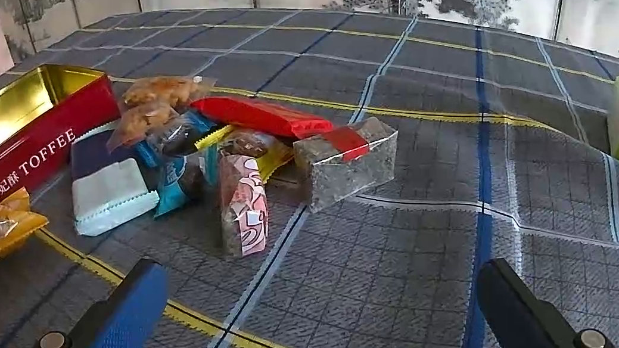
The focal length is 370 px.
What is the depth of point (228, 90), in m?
0.356
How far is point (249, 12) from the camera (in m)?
0.643
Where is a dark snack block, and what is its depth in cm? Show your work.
Position in the image: (348, 160)
Endpoints: (301, 178), (396, 146)
Apparent size = √((396 − 301)² + (178 − 146)²) = 100 px
Actual size ≈ 6.2 cm
Depth = focal length × actual size / apparent size = 370 × 6.2 / 100 = 22.9 cm
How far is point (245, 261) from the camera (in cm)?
18.8
